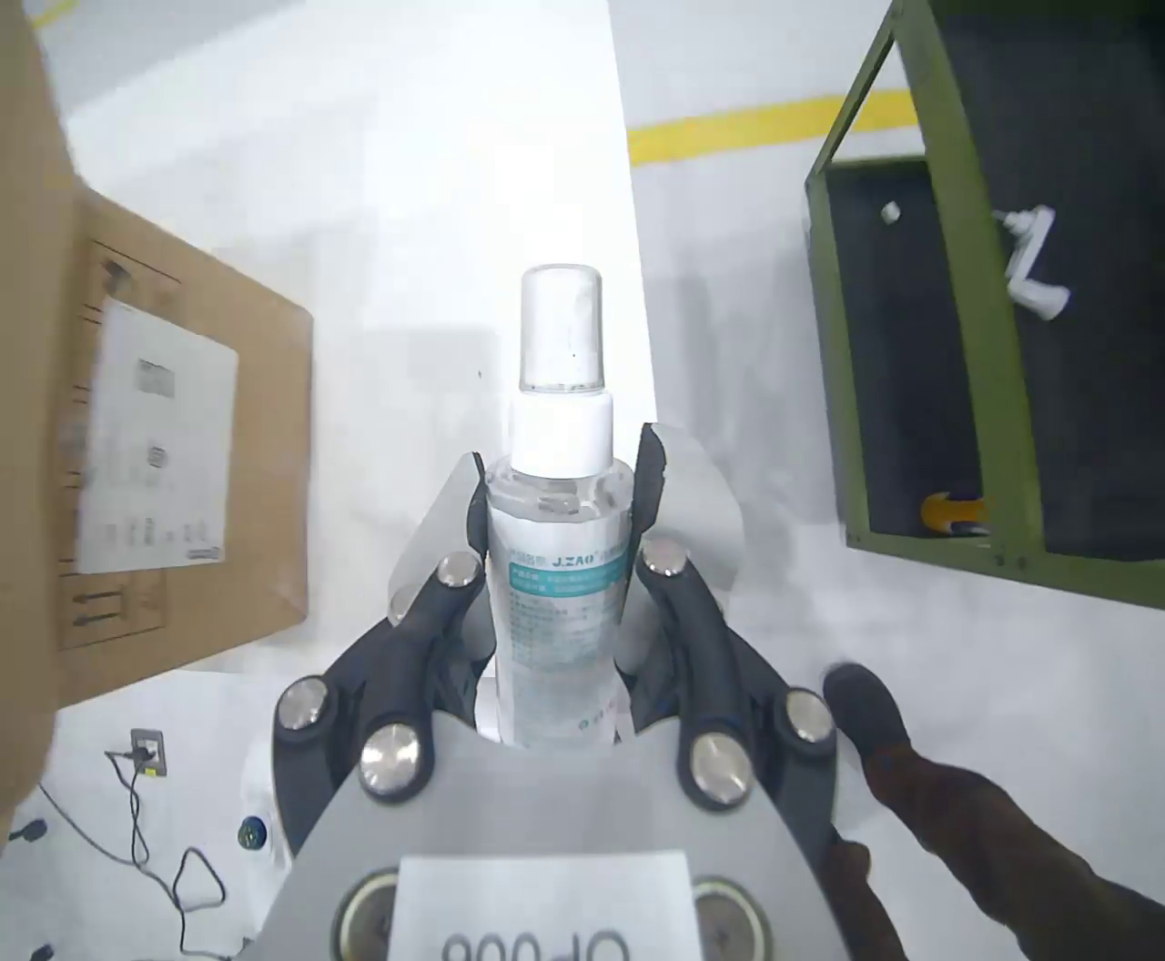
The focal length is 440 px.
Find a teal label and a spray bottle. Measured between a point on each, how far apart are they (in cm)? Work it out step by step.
Teal label: at (576, 581), depth: about 10.4 cm
Spray bottle: at (560, 495), depth: about 10.2 cm
Offset in the image plane: about 2.1 cm
Depth offset = 10.4 - 10.2 = 0.2 cm
Straight-line distance = sqrt(offset in the image plane^2 + depth offset^2) = sqrt(2.1^2 + 0.2^2) = 2.1 cm
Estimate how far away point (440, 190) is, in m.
0.316
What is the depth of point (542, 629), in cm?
10.9
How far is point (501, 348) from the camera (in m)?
0.300
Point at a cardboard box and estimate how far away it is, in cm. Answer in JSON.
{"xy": [184, 612], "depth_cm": 22.7}
